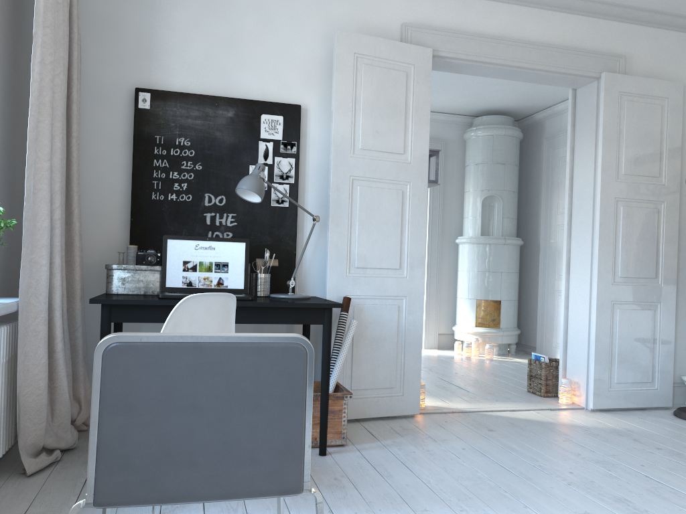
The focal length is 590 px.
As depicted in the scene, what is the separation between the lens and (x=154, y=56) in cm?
342

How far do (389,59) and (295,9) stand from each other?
2.13ft

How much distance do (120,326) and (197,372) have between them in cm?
221

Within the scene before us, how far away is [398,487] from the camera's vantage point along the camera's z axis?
8.36 feet

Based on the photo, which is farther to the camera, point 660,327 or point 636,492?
point 660,327

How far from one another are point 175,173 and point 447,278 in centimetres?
444

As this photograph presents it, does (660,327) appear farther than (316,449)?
Yes

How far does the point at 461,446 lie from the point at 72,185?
2.44 meters

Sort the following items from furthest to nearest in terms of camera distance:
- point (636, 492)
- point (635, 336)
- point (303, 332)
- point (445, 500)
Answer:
point (635, 336), point (303, 332), point (636, 492), point (445, 500)

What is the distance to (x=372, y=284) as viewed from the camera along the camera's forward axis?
143 inches

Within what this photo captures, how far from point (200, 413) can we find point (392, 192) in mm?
2663

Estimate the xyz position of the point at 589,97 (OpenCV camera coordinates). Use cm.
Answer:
(176, -122, 425)

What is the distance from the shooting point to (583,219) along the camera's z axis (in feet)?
14.0

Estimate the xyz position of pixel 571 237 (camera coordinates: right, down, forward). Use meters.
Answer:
(1.71, -0.22, 4.44)

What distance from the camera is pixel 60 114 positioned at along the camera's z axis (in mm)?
2651

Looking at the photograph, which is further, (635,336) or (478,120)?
(478,120)

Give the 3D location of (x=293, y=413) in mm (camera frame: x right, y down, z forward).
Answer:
(-104, 306, 1242)

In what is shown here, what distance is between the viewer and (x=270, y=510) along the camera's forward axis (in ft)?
7.41

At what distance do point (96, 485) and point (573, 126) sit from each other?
421 centimetres

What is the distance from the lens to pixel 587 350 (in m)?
4.18

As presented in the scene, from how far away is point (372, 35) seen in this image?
12.3 ft

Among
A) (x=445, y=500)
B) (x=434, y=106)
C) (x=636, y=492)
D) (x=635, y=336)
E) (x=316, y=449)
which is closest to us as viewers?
(x=445, y=500)

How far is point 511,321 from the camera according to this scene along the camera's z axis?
6731 millimetres
